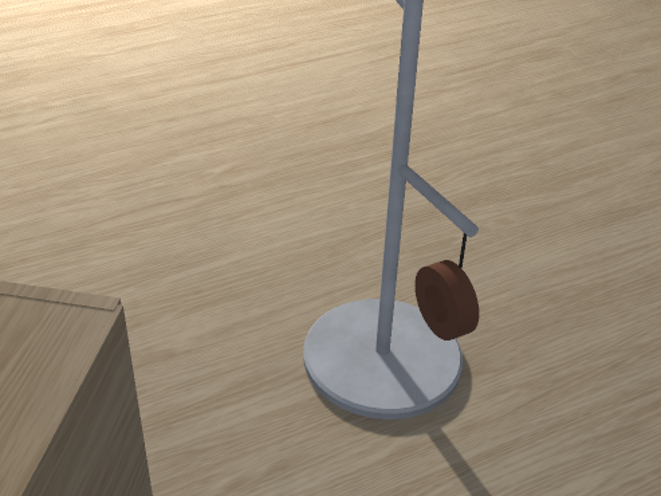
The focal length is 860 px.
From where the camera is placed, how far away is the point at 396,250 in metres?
0.769

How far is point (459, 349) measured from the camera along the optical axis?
2.824ft

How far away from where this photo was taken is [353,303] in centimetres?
90.7

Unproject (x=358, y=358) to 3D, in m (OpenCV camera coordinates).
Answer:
(0.027, 0.108, 0.845)

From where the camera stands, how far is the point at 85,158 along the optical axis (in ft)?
3.731

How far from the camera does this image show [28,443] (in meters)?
0.391

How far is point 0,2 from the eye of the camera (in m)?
1.548

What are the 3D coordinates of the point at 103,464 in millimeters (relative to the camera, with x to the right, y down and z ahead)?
(-124, 119, 469)

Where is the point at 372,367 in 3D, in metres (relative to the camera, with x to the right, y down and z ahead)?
(0.040, 0.115, 0.836)

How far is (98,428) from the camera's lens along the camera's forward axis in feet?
1.486

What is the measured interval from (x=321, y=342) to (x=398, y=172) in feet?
0.737

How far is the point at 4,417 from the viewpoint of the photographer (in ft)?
1.320

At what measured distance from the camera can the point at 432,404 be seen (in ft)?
2.648
